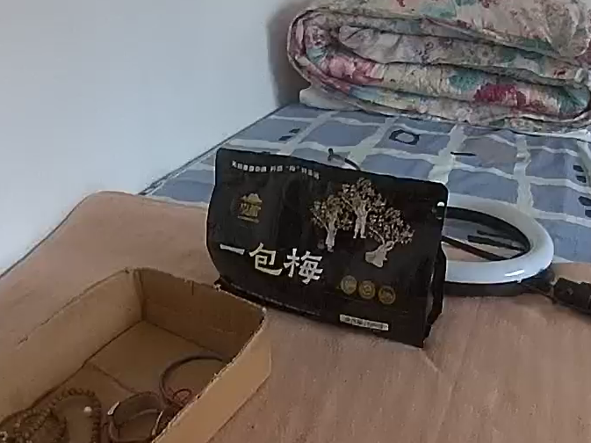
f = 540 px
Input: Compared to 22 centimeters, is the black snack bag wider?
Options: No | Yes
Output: No
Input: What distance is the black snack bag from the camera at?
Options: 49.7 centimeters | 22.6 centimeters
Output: 49.7 centimeters
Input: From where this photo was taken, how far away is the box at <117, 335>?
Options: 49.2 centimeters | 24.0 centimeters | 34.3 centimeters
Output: 49.2 centimeters
